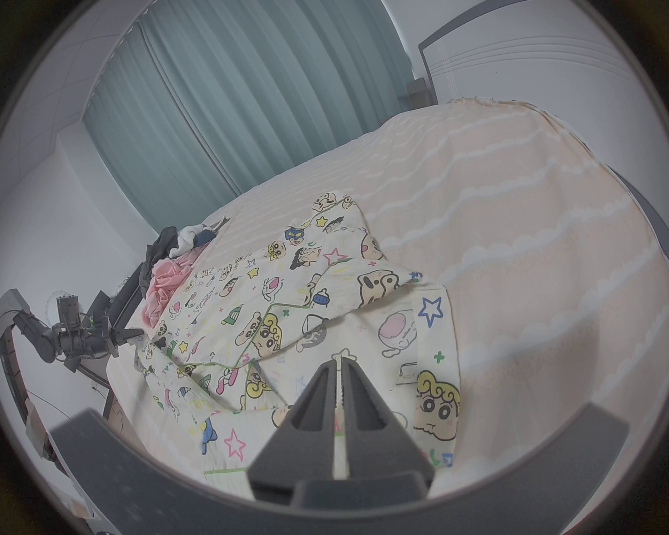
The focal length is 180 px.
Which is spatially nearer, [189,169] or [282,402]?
[282,402]

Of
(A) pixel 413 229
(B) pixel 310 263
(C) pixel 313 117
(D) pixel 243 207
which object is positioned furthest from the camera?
(C) pixel 313 117

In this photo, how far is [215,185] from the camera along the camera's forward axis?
1.460m

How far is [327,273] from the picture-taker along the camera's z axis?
0.201 m

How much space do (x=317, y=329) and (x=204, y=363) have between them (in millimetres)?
192

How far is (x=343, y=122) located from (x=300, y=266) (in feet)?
4.545

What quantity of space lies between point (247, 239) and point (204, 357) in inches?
13.31

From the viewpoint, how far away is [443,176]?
0.702 ft

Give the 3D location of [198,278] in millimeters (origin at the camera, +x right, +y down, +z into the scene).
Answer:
(-391, 29, 444)

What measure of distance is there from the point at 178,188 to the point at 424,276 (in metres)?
2.321

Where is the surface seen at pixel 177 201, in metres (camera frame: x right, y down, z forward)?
(-1.736, -0.741, 1.541)

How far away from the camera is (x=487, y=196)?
15.6cm

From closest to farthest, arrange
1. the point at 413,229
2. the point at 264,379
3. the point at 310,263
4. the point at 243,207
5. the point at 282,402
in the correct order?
the point at 282,402
the point at 264,379
the point at 413,229
the point at 310,263
the point at 243,207

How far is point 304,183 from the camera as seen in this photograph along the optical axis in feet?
2.144

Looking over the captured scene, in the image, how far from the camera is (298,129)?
115.9 centimetres

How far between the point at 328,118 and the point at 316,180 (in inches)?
37.15

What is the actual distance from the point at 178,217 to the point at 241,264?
2198 mm

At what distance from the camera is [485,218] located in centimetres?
14.6

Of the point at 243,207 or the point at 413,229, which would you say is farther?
the point at 243,207

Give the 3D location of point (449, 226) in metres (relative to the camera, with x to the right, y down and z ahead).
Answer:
(0.127, -0.045, 0.176)

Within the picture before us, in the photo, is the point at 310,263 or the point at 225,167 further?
the point at 225,167

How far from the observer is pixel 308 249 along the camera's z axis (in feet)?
0.925

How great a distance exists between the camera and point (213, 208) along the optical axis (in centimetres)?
163.8
